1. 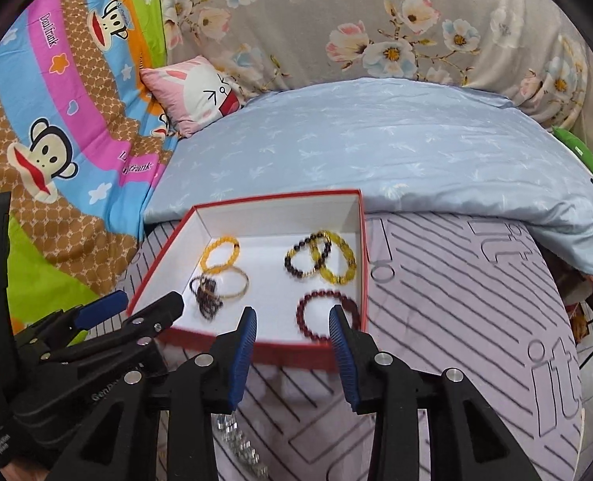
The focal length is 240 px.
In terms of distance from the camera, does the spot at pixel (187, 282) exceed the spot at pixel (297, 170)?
No
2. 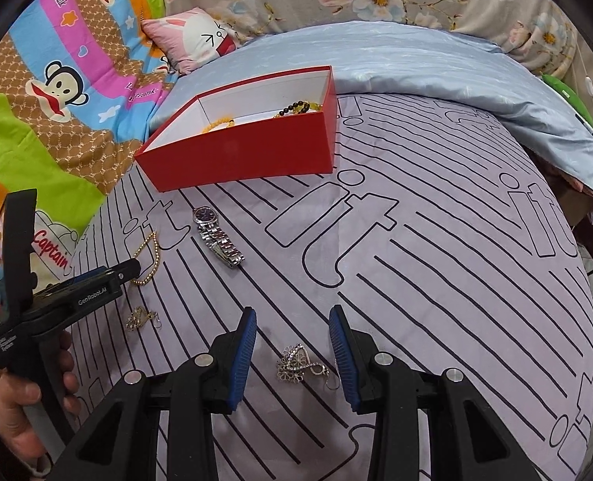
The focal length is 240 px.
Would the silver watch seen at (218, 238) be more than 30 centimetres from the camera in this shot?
No
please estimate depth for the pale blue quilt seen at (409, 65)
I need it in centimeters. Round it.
34 centimetres
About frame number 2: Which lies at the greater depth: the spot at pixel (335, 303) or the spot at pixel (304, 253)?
The spot at pixel (304, 253)
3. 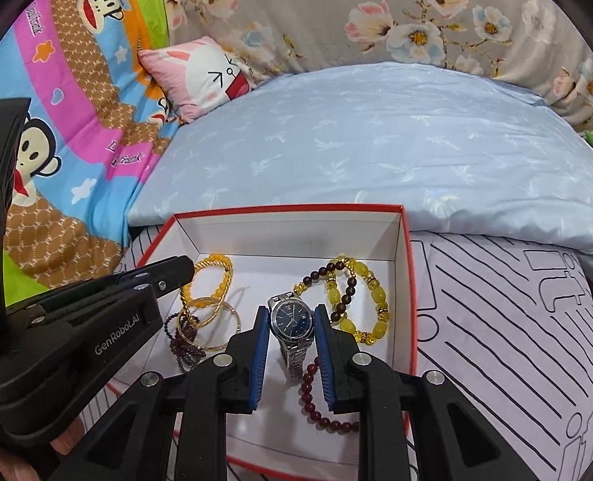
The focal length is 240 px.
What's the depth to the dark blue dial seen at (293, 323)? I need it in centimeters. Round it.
12 centimetres
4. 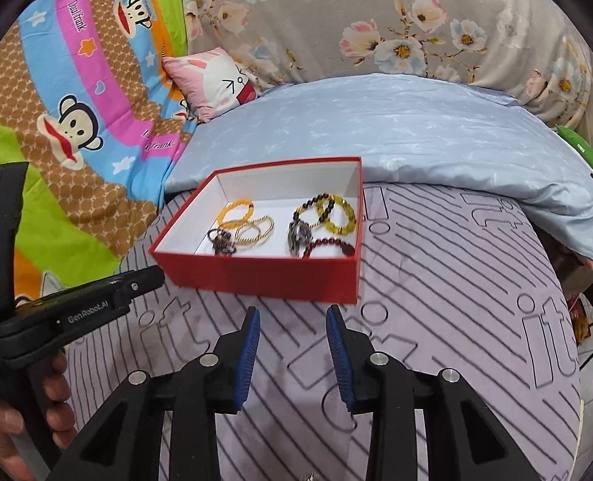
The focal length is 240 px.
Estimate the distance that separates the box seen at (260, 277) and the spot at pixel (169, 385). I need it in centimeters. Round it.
16 centimetres
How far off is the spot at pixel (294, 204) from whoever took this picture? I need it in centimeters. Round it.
36 centimetres
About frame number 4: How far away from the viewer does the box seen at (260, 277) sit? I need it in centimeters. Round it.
22 centimetres
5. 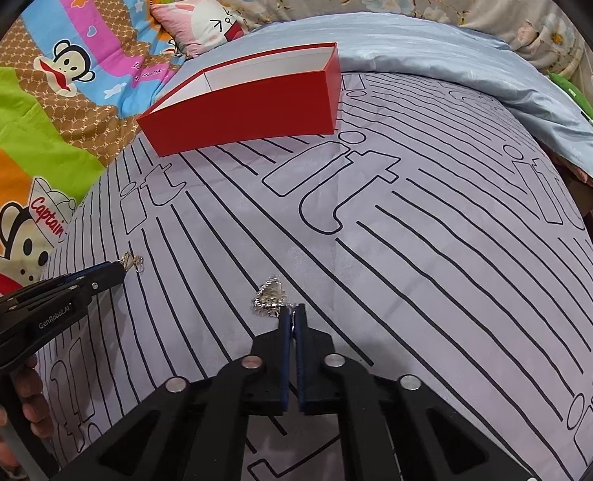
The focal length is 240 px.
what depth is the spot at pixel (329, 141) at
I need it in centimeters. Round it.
21 centimetres
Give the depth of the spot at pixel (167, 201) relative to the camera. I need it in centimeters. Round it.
21 centimetres
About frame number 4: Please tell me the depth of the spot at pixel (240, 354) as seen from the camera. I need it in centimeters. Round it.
8 centimetres
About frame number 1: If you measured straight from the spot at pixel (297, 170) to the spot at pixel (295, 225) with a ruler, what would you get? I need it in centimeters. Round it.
12 centimetres
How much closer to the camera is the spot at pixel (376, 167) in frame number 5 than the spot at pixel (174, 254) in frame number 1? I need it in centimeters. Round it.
10 centimetres
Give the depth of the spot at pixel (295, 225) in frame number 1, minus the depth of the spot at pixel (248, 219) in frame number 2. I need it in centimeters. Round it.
10 centimetres
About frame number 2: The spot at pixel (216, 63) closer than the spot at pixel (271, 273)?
No
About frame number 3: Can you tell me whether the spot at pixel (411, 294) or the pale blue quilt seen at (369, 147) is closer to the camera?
The spot at pixel (411, 294)
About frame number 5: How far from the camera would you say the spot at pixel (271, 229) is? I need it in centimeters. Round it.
16 centimetres
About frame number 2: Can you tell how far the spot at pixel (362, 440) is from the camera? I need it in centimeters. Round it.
10 centimetres
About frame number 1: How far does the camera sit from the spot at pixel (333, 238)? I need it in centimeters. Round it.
30 centimetres
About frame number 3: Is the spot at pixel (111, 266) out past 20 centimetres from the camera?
Yes
